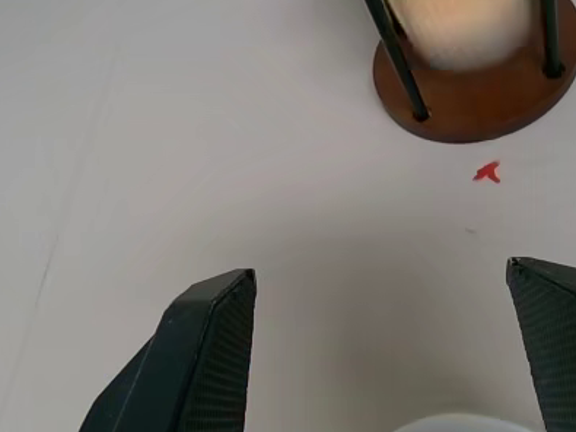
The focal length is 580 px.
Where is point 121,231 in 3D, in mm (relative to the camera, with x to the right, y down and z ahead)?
(-93, 9, 329)

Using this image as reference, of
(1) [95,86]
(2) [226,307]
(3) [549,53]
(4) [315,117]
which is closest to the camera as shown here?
(2) [226,307]

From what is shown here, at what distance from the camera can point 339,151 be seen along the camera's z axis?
0.291 metres

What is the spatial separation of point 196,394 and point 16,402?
0.288m

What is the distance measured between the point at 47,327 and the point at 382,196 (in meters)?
0.199

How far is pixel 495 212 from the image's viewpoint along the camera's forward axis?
0.246 meters

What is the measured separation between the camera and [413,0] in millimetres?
228

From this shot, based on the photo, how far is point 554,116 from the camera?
0.255 meters

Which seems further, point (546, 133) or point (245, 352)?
point (546, 133)

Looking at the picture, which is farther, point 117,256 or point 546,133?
point 117,256

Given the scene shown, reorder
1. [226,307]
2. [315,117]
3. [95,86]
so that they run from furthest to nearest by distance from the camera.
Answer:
[95,86] > [315,117] > [226,307]

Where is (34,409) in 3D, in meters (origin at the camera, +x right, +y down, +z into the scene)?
(-0.132, 0.101, 0.305)

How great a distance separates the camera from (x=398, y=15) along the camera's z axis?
0.244m

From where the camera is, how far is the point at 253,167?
307 millimetres

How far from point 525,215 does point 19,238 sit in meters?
0.295

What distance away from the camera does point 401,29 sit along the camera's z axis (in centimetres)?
25.8

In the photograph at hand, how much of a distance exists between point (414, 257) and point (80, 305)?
185 mm

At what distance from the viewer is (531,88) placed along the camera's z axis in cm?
25.5

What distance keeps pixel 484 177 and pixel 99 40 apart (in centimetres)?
29.8

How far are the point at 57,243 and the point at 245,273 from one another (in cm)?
27.9

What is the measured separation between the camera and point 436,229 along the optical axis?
9.96 inches

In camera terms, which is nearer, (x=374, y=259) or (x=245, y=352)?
(x=245, y=352)

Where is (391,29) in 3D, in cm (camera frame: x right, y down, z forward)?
(4.2, -7.5, 23.0)
